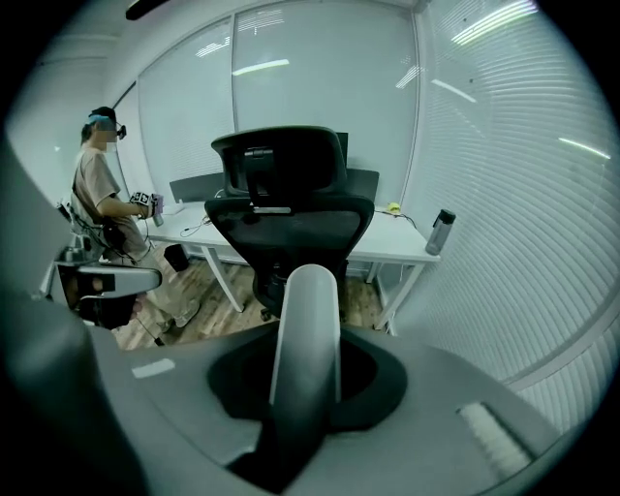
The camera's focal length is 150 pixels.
Query: Give an estimate of the distance between the spot at 218,310 and the pale round handle @ 308,301.
Result: About 143.7 cm apart.
Query: Find the difference in distance from the camera, the black chair @ 295,210 versus the pale round handle @ 308,301.
Result: Around 23.9 cm, I think.
Query: does the spot at 239,281 sit closer to the lens than the spot at 415,201 does
(Y/N)
Result: N
Query: What's the range from the camera to the white desk @ 392,247?
Result: Looks like 59.7 cm.
Query: How far is the spot at 422,261 from me, looking through this camera?
Result: 56.2 cm.
Query: what depth is the spot at 380,167 at
Result: I'd estimate 87.8 cm.
Query: Which object, the spot at 218,310 or the spot at 304,283, has more distance to the camera?
Result: The spot at 218,310, it's more distant.
Query: How far off is the spot at 301,273 from whoever took this picture?
Result: 11.1 cm.
